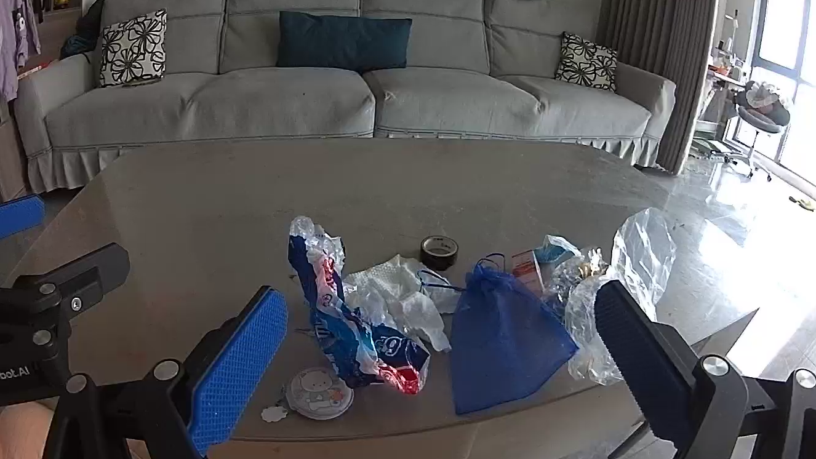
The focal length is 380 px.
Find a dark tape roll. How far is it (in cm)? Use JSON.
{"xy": [440, 251], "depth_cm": 45.5}
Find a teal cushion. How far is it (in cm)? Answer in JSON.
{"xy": [341, 42], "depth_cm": 164.8}
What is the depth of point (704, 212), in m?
1.683
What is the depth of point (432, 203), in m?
0.593
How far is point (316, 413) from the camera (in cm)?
24.3
